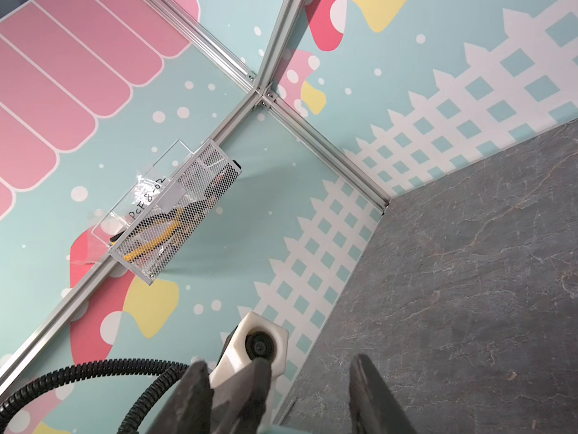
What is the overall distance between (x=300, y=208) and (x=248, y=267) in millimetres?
185

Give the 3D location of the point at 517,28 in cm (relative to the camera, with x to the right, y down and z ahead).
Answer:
(30.1, -23.4, 42.5)

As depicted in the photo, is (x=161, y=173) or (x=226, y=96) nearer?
(x=161, y=173)

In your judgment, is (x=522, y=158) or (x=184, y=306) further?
(x=184, y=306)

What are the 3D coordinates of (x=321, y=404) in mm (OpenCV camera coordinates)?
(47, 265, 489)

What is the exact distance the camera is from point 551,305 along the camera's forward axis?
301 mm

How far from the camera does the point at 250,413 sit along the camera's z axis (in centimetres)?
10.1

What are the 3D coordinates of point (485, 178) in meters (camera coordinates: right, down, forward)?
(0.304, -0.057, 0.506)

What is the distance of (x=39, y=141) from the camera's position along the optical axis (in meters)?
0.612

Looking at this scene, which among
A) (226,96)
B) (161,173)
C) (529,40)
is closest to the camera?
(529,40)

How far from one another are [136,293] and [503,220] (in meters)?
0.628

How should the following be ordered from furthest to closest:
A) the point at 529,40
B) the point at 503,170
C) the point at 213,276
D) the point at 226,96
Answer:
the point at 226,96, the point at 213,276, the point at 503,170, the point at 529,40

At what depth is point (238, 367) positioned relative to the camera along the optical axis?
180 mm

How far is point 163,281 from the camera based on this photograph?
0.637m

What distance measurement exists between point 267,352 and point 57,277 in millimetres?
577

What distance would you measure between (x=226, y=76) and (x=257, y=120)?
13.2 centimetres

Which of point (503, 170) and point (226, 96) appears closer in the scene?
point (503, 170)

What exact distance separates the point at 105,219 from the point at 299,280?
426 mm

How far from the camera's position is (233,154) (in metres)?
0.739

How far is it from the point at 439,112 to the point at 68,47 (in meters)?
0.788

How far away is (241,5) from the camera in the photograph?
0.646 metres

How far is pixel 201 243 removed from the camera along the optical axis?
0.676 m

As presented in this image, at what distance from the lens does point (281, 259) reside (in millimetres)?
734
